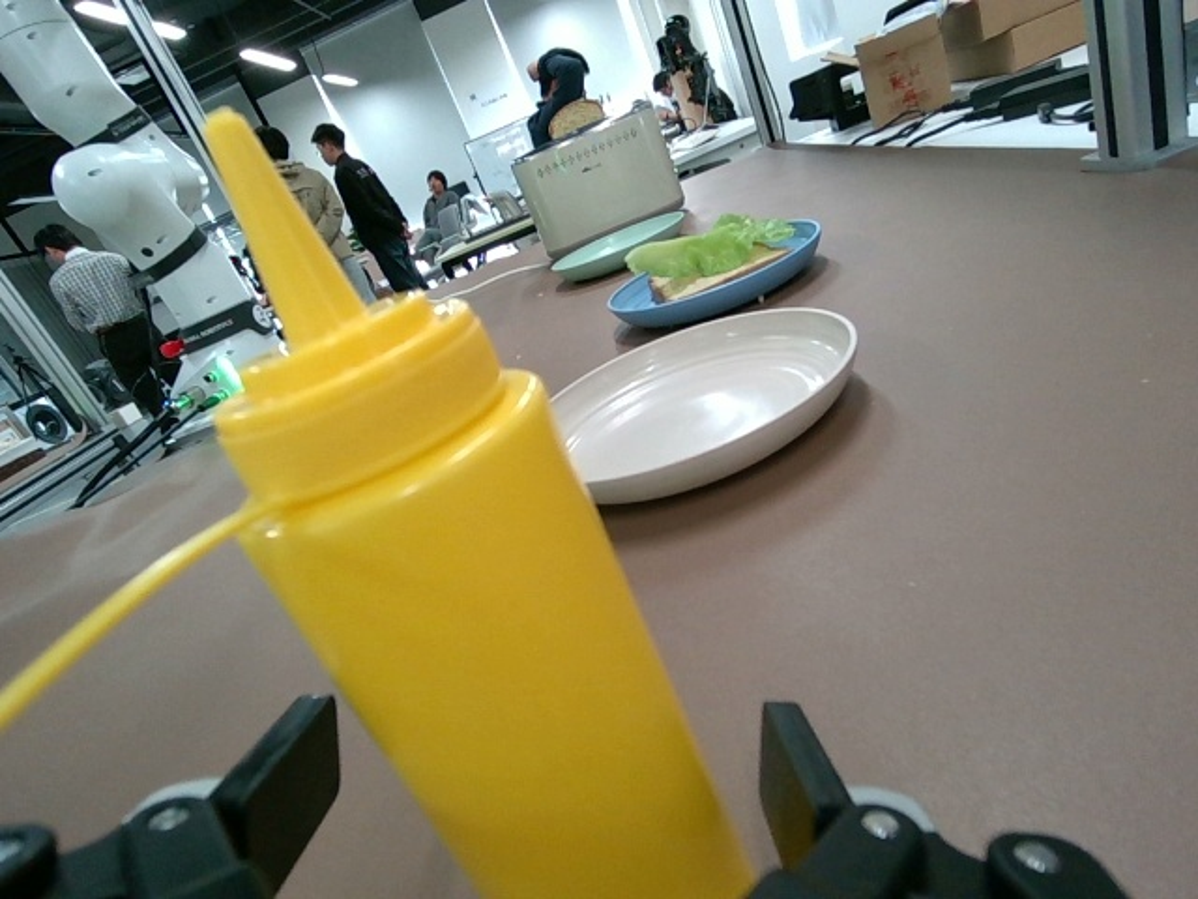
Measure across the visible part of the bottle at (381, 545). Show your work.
Actual size ≈ 4.1 cm
Endpoints: (275, 592), (569, 465)
Size in the image = √((569 - 275)² + (592 - 465)²) = 320 px
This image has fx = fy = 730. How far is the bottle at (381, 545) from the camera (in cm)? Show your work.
Depth = focal length × actual size / size in the image = 730 × 4.1 / 320 = 9.4 cm
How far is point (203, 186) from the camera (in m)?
1.104
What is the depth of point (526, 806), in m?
0.104
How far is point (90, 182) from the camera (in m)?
0.917
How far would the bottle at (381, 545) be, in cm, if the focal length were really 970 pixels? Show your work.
Depth = focal length × actual size / size in the image = 970 × 4.1 / 320 = 12.4 cm
